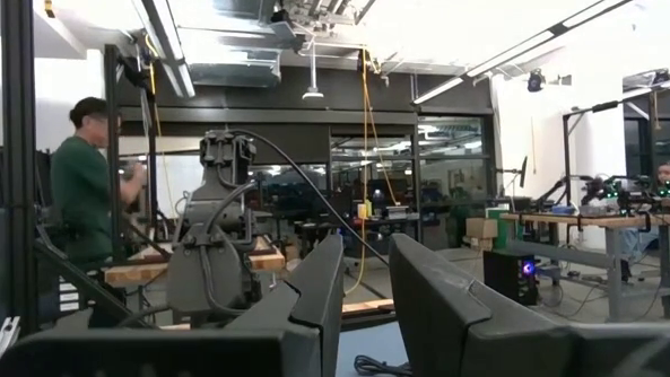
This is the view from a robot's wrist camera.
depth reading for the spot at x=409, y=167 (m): 5.03
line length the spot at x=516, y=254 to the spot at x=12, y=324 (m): 3.27
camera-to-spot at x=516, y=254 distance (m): 3.10
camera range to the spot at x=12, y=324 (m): 0.60
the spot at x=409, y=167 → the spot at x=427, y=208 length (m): 0.62
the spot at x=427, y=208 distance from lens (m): 5.09
